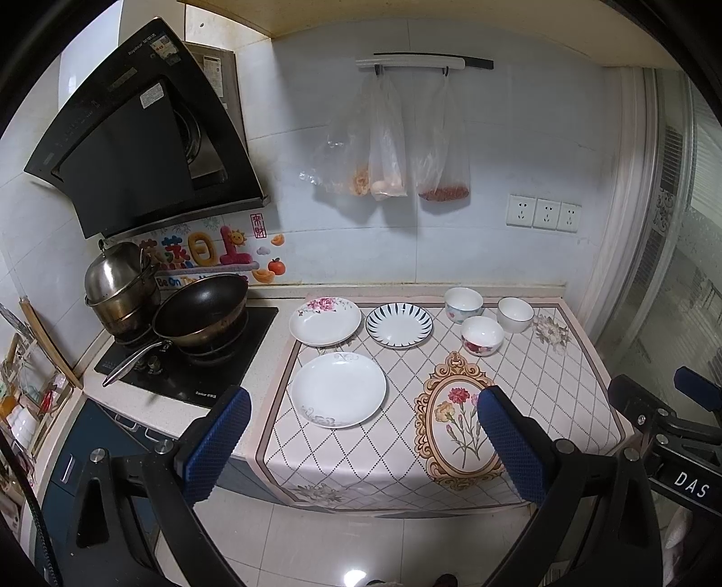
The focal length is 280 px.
Sliding the black wok straight sideways out of the frame, which way is the longer trip, left or right?
right
Rotate the picture 90 degrees clockwise: which edge, top or bottom, is the black wok now closer to?
top
